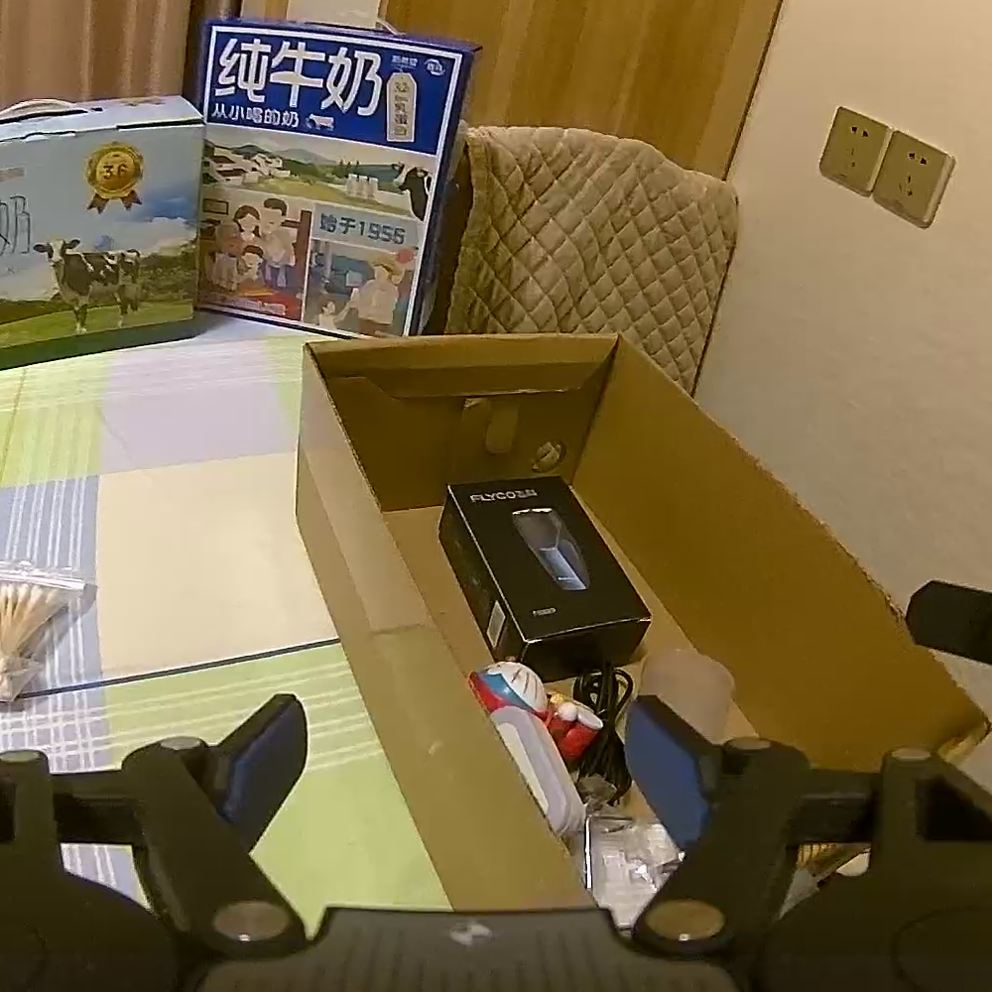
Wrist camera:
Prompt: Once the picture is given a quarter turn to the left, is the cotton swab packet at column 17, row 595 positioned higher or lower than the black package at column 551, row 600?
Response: lower

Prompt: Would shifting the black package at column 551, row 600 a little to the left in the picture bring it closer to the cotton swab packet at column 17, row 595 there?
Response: yes

